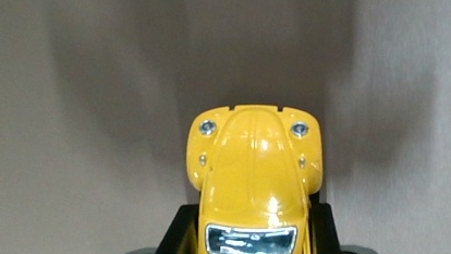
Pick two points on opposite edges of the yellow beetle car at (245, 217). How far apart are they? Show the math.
Real span ≈ 3.3 cm
Edges: (199, 217), (308, 217)
Span in pixels = 308 - 199 = 109 px
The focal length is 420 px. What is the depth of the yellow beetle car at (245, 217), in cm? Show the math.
Depth = focal length × real span / span in pixels = 420 × 3.3 / 109 = 12.7 cm
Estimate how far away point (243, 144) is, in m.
0.133
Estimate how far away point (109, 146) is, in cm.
16.4
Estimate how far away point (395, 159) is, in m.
0.153
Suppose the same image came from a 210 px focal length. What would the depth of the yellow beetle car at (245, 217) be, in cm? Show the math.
Depth = focal length × real span / span in pixels = 210 × 3.3 / 109 = 6.4 cm
